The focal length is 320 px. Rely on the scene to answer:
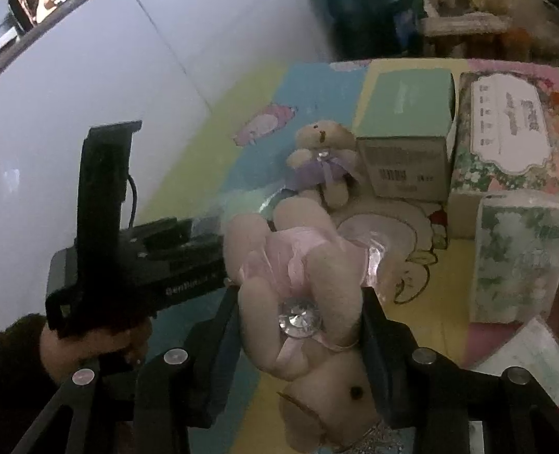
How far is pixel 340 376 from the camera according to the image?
96 millimetres

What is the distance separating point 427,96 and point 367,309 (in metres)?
0.173

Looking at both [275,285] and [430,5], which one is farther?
[430,5]

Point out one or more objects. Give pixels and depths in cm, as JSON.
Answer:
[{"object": "floral tissue box", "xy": [508, 137], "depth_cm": 16.1}, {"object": "green-patterned tissue pack", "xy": [518, 251], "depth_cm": 13.2}, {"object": "pink-dressed plush bear", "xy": [305, 298], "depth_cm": 10.7}]

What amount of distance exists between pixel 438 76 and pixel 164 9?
39.6cm

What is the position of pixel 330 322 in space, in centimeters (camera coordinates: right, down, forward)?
(1.6, 3.1, 10.0)

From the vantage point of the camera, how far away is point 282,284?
0.110m

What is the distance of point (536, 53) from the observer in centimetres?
59.9

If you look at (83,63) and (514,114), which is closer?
(514,114)

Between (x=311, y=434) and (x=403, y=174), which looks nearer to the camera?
(x=311, y=434)

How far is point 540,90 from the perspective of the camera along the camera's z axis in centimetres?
17.1

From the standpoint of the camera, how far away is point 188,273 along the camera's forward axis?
17.3 centimetres

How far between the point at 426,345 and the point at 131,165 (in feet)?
1.262

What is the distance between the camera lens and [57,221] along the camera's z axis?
0.305 meters

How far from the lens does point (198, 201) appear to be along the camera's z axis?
0.351 meters

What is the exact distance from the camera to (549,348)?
0.378 ft

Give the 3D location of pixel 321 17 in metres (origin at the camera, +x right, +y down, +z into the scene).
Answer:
(0.109, -0.597, 0.772)

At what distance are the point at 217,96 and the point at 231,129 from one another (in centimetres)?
13.2
